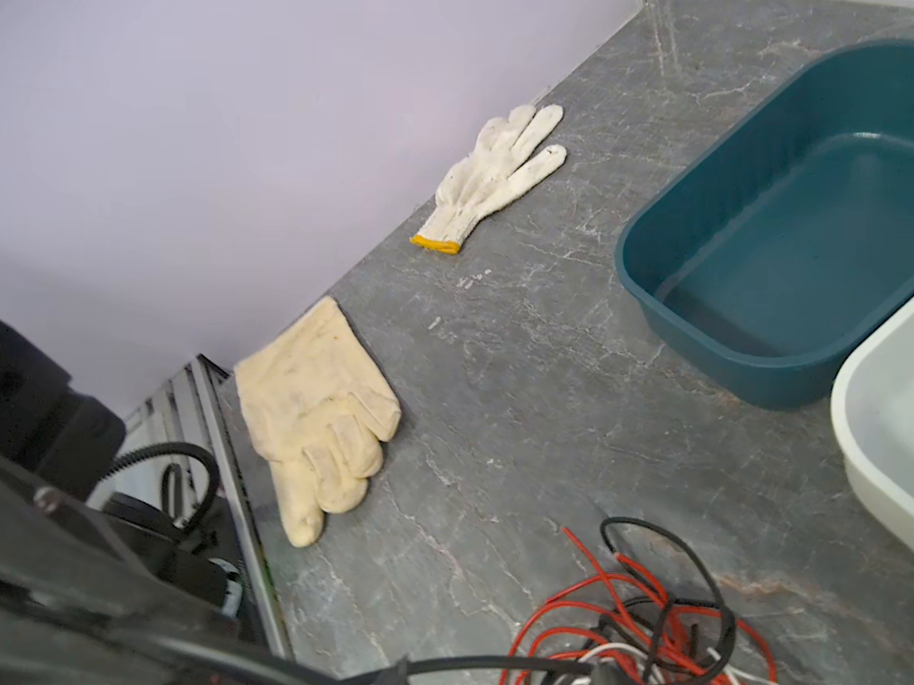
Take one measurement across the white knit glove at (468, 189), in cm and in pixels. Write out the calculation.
True size: about 21.1 cm
Opposite edges: (411, 238), (562, 111)
Apparent size = sqrt((562 - 411)^2 + (238 - 111)^2) = 197 px
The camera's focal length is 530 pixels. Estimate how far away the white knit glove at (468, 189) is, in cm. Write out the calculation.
Distance = focal length * true size / apparent size = 530 * 21.1 / 197 = 56.8 cm
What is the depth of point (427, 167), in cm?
65.3
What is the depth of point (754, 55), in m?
0.511
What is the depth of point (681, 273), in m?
0.407
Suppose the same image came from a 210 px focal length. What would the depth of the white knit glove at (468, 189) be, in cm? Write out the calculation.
Distance = focal length * true size / apparent size = 210 * 21.1 / 197 = 22.5 cm
